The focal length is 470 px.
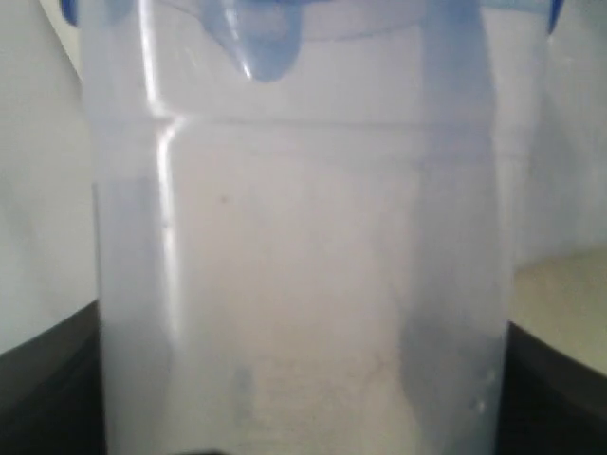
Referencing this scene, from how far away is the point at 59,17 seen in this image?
1.541 ft

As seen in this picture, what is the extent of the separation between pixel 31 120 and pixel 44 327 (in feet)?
0.66

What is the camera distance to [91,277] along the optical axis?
44.5 cm

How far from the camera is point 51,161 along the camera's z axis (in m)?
0.46

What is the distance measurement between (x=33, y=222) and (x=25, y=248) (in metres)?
0.03

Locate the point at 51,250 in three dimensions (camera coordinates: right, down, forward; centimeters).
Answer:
(-23.2, 4.1, 43.8)

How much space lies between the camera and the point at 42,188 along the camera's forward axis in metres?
0.45

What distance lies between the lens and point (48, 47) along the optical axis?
0.50 m

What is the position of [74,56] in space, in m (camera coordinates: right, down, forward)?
(-0.229, -0.152, 0.477)

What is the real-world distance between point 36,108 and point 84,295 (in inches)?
7.66

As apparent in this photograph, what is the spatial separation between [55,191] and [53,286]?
92mm

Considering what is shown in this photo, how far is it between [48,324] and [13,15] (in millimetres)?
322

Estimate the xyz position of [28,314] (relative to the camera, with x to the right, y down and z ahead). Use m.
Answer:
(-0.239, 0.095, 0.414)

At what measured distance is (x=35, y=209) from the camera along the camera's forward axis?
442mm

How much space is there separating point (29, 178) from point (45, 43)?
0.15 m

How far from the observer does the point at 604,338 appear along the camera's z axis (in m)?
0.15

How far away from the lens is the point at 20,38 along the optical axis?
48.7 centimetres

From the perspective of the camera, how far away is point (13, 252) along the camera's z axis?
42.4cm
